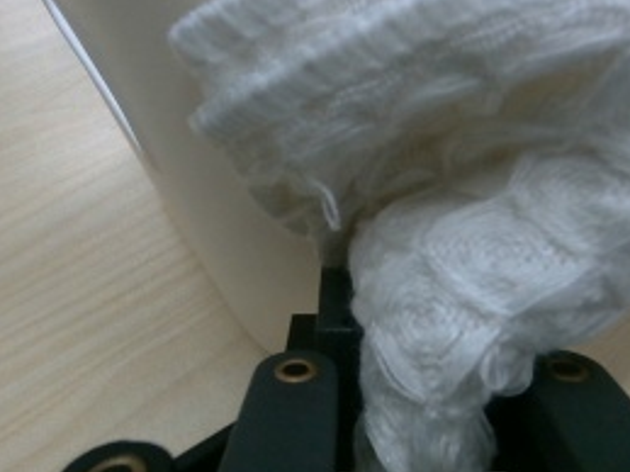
Query: What distance separates point (293, 113) from the camera, in centimetres? Return JSON.
Result: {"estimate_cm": 7.1}
Query: What's the camera depth reading for point (190, 375), in centimetres? Return JSON.
Result: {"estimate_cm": 19.1}
Query: What's the straight distance from point (456, 139) over to point (293, 113), in centimetres? Return JSON.
Result: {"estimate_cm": 2.2}
Query: Camera distance of point (436, 125), in centimetres? Return JSON.
Result: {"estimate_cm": 6.8}
